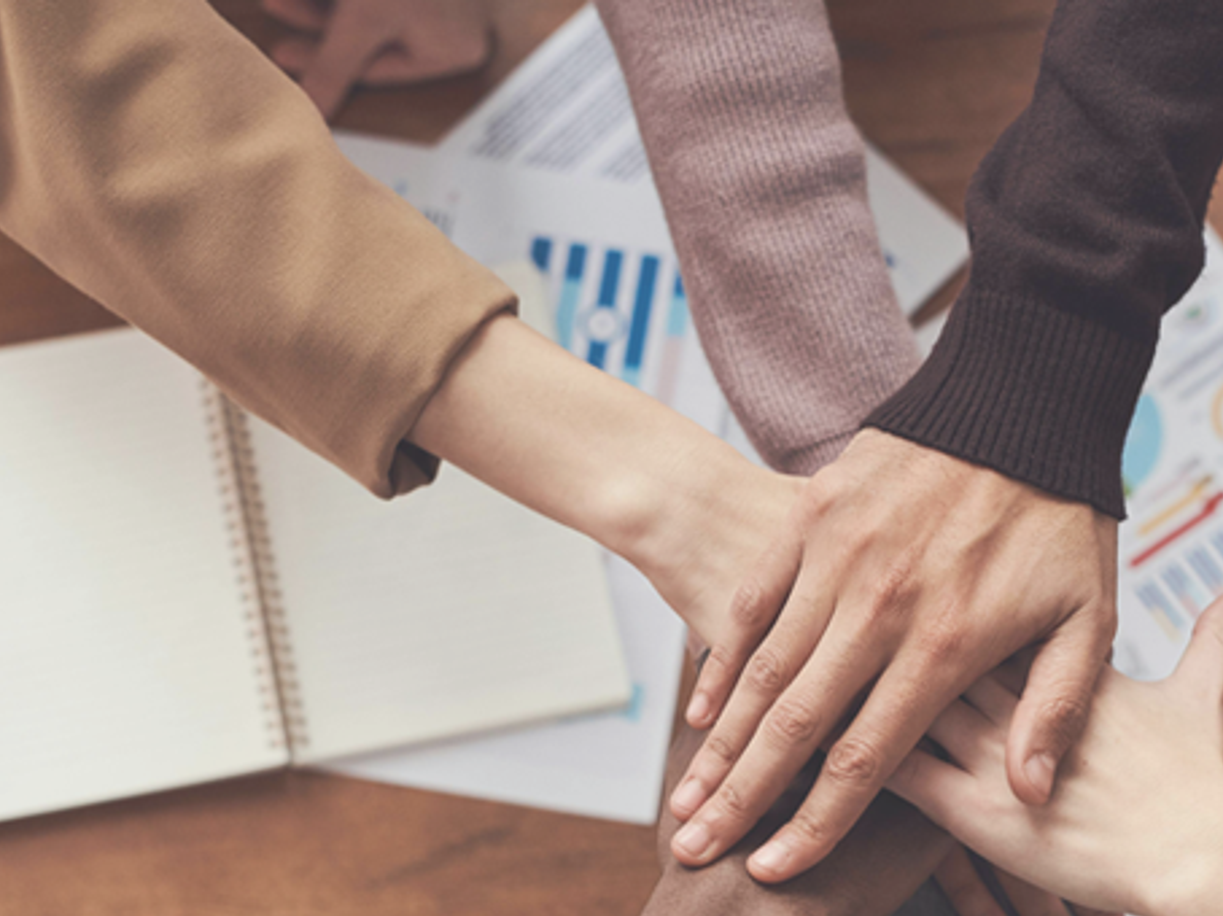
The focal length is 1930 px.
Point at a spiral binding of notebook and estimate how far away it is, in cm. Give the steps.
Position in the image: (257, 572)
Endpoints: (208, 381), (294, 753)
Size in pixels = sqrt((294 - 208)^2 + (753 - 381)^2) = 382 px
Actual size: about 17.0 cm
Distance from the camera = focal length * actual size / size in pixels = 1930 * 17.0 / 382 = 85.9 cm
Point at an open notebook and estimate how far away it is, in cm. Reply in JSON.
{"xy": [195, 585], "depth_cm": 85.8}
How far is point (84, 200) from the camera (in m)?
0.681
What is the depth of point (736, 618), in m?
0.729
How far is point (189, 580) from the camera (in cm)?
85.8
